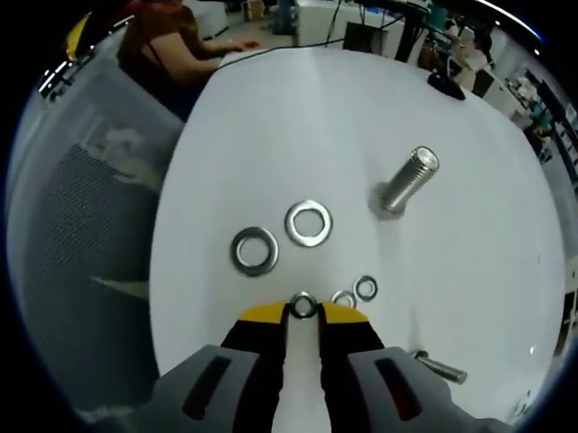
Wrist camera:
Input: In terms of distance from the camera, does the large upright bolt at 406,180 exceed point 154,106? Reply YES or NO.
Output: NO
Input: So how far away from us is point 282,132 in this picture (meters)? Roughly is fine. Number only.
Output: 0.18
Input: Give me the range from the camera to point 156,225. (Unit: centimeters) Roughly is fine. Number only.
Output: 14
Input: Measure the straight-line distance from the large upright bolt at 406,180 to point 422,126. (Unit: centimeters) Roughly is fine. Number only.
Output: 16
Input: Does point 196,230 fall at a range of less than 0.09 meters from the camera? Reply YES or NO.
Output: NO
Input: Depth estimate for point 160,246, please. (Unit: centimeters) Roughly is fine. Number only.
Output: 14
